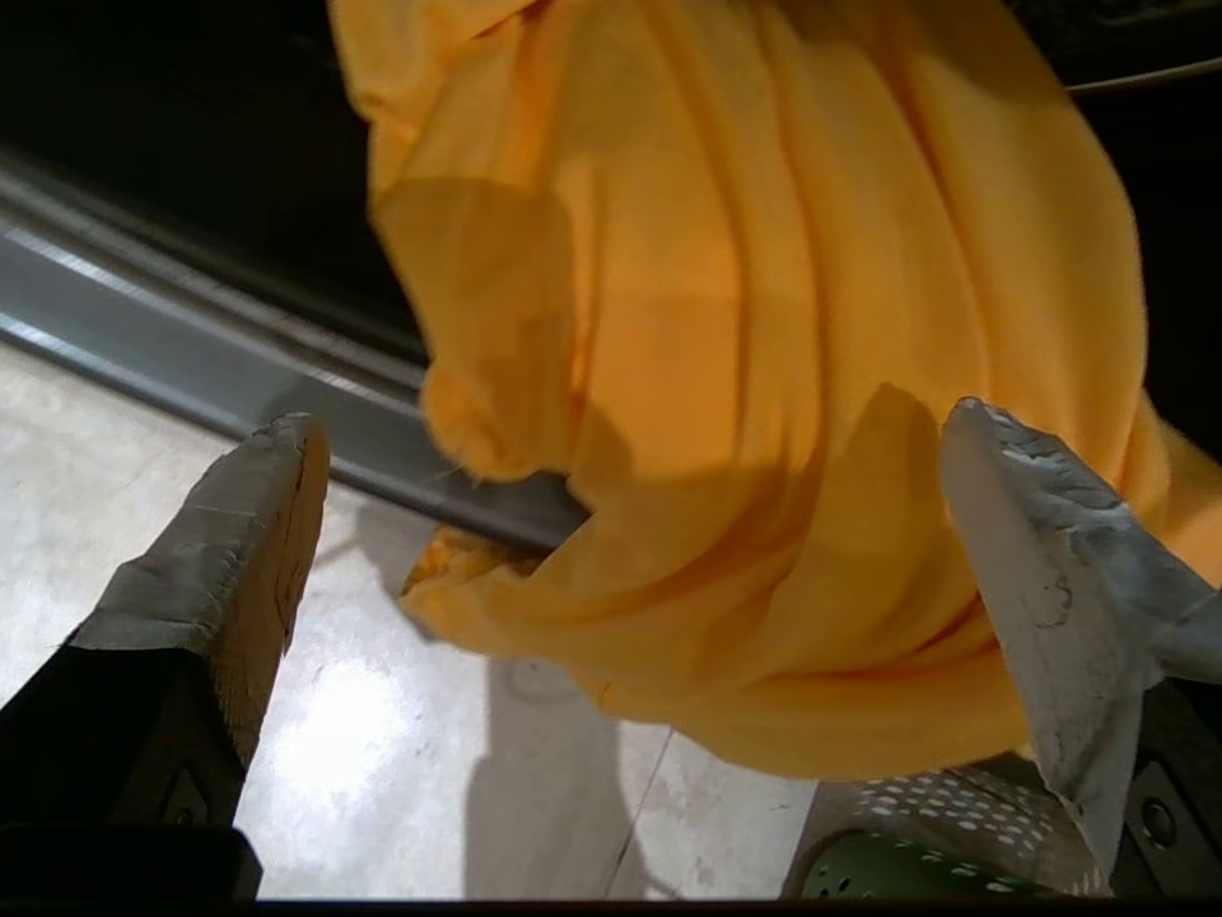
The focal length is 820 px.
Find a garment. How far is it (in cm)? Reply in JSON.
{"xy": [741, 320], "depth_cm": 15.2}
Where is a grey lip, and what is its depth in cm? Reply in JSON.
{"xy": [130, 331], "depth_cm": 26.2}
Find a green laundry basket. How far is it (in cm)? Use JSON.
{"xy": [868, 878], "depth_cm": 58.8}
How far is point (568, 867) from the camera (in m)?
0.58
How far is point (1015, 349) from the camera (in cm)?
14.3
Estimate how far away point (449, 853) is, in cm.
55.9
